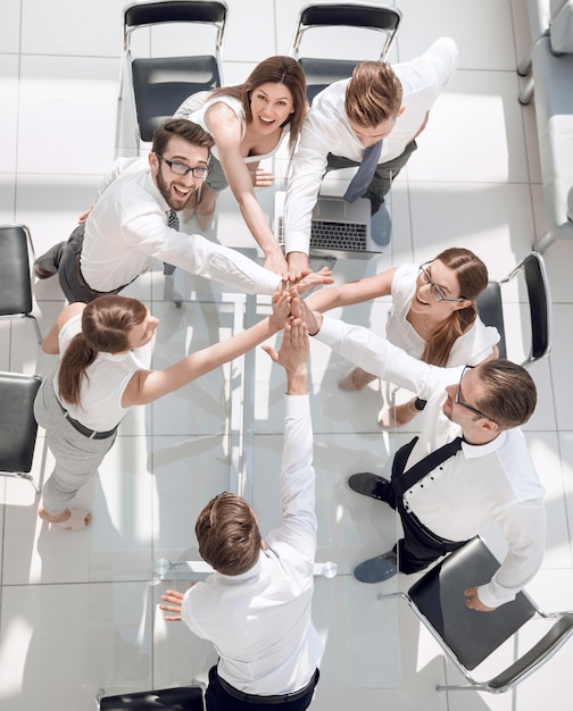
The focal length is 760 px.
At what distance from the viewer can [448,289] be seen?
9.58 feet

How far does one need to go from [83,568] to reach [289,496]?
1.52 m

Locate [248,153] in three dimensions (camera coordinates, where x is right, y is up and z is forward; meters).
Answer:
(-0.16, 0.85, 3.20)

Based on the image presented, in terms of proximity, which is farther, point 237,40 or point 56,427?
point 237,40

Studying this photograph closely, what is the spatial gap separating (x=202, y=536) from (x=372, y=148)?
5.66 ft

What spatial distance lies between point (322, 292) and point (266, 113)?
2.40 feet

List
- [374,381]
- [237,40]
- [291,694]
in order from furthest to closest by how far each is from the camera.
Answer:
[237,40] > [374,381] > [291,694]

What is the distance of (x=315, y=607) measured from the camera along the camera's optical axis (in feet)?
8.89

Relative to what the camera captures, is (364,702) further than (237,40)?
No

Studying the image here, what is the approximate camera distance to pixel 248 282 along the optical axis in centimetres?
283

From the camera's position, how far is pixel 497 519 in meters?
2.71

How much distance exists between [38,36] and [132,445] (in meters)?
2.84

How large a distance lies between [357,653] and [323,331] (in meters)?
1.17

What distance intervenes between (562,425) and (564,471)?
0.84 ft

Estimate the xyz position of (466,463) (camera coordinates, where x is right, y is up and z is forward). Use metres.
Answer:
(0.64, -0.39, 2.70)

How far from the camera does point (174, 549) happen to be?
2.72 meters

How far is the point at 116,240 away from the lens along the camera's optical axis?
2.83 meters

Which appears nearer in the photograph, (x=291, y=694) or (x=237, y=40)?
(x=291, y=694)

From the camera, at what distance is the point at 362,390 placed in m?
2.99

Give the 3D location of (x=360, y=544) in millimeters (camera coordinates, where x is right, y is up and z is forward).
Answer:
(273, -695, 2791)

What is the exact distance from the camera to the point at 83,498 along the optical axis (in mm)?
3656

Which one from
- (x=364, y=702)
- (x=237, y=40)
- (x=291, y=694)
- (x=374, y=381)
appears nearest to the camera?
(x=291, y=694)

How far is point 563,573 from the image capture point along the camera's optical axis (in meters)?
3.89
